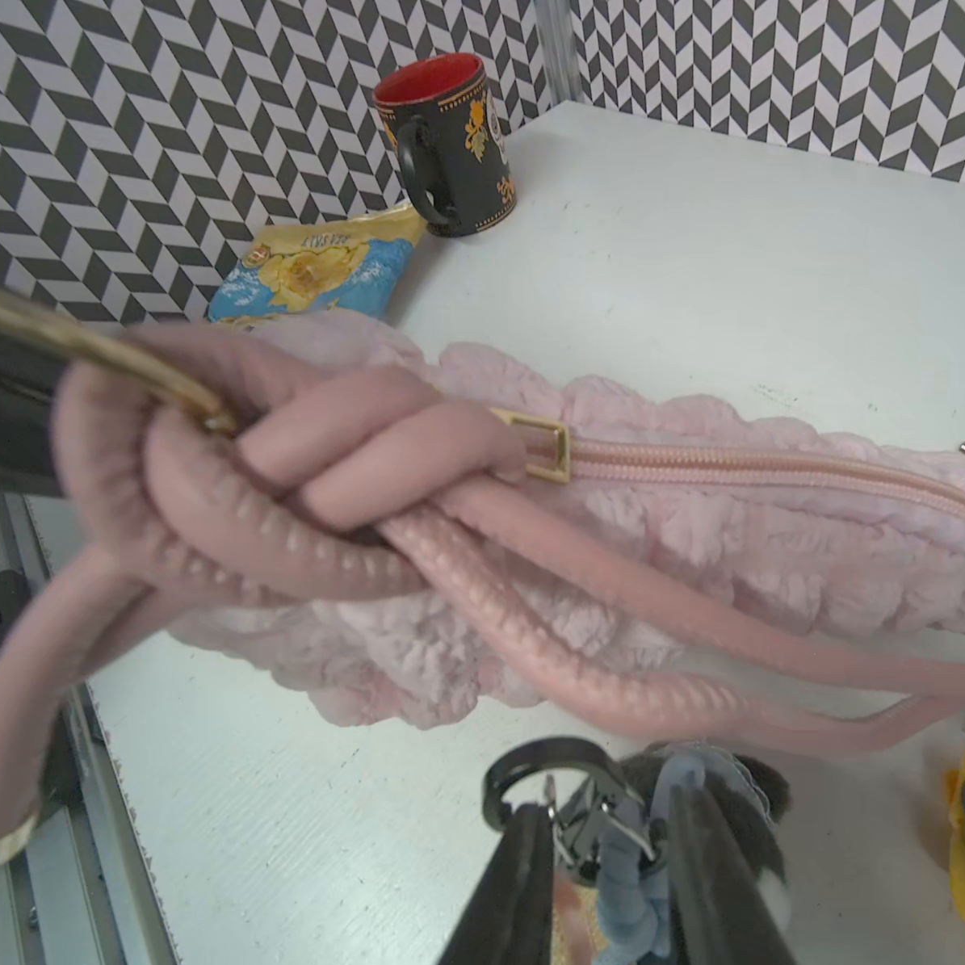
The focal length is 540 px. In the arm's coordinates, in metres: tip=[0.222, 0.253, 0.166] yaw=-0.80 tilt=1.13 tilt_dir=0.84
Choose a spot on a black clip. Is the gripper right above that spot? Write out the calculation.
Black clip: at (585, 816)
Going straight down, the gripper lands at: (632, 891)
Offset right in the image: about 0.000 m
Offset up in the image: about -0.001 m
Image right, in the arm's axes = (cos(yaw), sin(yaw)) = (cos(-0.80), sin(-0.80)) = (0.697, -0.717)
Image up, in the arm's axes = (-sin(yaw), cos(yaw)) = (0.717, 0.697)
Move = offset right * image right + offset up * image up = 0.000 * (0.697, -0.717) + (-0.001) * (0.717, 0.697) = (-0.001, -0.001) m
Target = tip + move = (0.222, 0.253) + (-0.001, -0.001) = (0.221, 0.252) m
Distance to move = sqrt((-0.001)^2 + (-0.001)^2) = 0.001 m
Lined up (within 0.02 m)? 0.001 < 0.02, so yes
